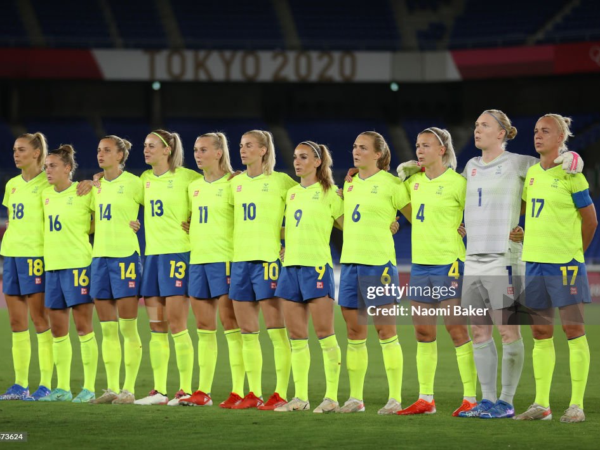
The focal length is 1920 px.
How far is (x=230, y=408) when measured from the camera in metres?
16.3

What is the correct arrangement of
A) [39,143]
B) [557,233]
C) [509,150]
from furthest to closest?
[509,150], [39,143], [557,233]

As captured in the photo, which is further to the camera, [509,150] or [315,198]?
[509,150]

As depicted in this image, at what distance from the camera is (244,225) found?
1661 cm

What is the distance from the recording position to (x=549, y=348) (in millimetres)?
14787

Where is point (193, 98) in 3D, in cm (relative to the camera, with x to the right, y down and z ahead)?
(-383, -458, 6918)

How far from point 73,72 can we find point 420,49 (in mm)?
12553

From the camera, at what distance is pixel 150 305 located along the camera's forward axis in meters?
17.4

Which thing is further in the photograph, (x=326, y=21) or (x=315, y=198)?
(x=326, y=21)

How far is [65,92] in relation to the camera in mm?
67412

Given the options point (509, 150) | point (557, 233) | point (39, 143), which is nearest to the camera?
point (557, 233)

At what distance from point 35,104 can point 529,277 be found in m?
53.5

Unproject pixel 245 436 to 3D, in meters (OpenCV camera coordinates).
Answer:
(-0.38, 1.48, 13.37)

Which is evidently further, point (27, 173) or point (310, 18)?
point (310, 18)

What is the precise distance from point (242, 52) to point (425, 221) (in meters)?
46.2

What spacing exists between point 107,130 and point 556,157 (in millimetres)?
53517

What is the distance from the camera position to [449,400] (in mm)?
17708

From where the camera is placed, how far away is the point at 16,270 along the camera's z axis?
59.6ft

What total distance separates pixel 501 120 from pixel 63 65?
1824 inches

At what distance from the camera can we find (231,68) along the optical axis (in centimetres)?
6115

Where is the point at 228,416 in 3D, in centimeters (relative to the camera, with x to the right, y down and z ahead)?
(-57, 153, 1539)

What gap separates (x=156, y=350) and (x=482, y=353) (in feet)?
11.6

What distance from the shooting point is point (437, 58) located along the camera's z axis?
6267cm
